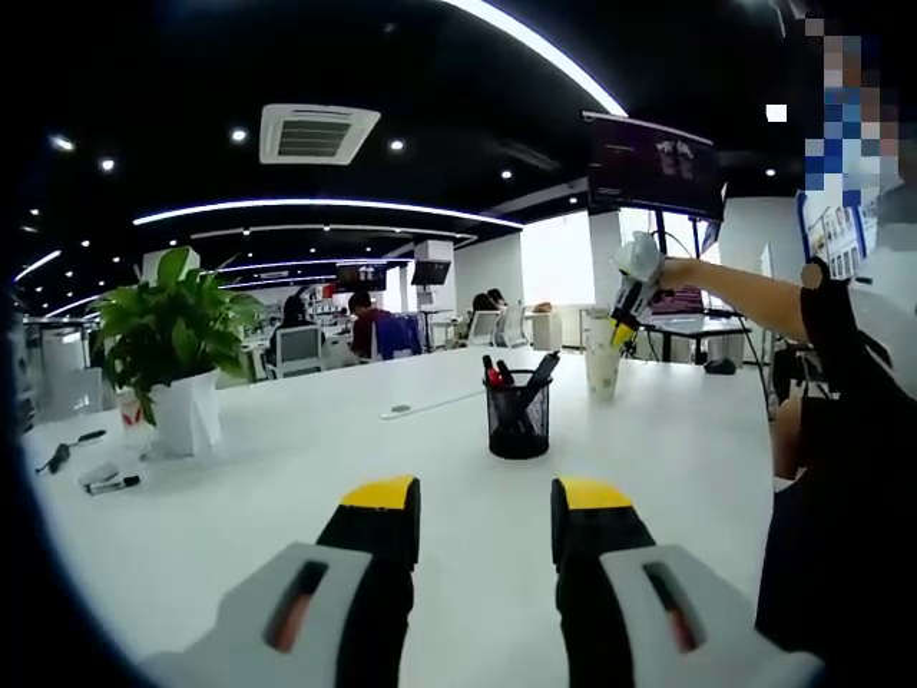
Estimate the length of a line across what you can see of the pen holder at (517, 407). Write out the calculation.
Physical size ~ 7.3 cm
Opposite edges: (489, 414), (548, 414)
Size in pixels = 548 - 489 = 59 px
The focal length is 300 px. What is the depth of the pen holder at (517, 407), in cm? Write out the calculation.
Depth = focal length * physical size / size in pixels = 300 * 7.3 / 59 = 37.1 cm
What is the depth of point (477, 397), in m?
0.627
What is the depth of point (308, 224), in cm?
441.7
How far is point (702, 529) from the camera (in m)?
0.174
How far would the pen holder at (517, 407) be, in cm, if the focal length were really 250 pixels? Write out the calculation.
Depth = focal length * physical size / size in pixels = 250 * 7.3 / 59 = 30.9 cm
